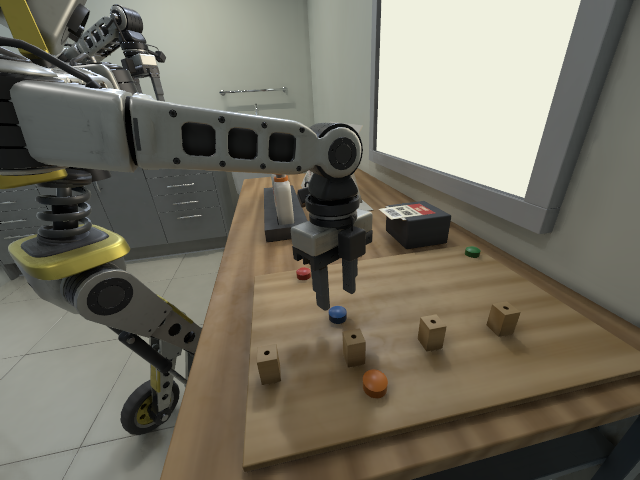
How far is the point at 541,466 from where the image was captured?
0.420 m

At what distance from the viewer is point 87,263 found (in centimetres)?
54.6

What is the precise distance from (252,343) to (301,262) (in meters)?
0.250

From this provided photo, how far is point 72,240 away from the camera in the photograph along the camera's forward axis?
23.23 inches

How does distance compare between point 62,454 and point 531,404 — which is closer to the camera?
point 531,404

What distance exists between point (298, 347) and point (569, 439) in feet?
1.611

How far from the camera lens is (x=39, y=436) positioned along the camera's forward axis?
43.09 inches

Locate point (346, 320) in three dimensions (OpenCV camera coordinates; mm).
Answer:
(42, 128, 425)

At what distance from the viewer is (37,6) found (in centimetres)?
47.4

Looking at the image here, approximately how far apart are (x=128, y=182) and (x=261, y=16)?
177.5 cm

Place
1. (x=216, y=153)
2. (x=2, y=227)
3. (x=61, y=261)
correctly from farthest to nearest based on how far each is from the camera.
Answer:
(x=2, y=227), (x=61, y=261), (x=216, y=153)

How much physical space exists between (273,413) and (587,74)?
24.77 inches

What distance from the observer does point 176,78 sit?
234.9cm

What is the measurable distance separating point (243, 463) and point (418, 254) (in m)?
0.485

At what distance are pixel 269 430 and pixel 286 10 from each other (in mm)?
2970

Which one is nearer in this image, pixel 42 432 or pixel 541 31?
pixel 541 31

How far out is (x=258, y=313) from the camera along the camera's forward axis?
45.2 cm

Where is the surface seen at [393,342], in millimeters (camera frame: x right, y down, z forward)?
(104, 145, 380)

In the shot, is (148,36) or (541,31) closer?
(541,31)

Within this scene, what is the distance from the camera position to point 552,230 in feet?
1.643

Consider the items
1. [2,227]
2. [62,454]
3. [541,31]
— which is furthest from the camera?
[2,227]

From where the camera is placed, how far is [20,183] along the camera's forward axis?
485mm

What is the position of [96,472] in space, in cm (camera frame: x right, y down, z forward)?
(-80.9, 84.2, 97.0)
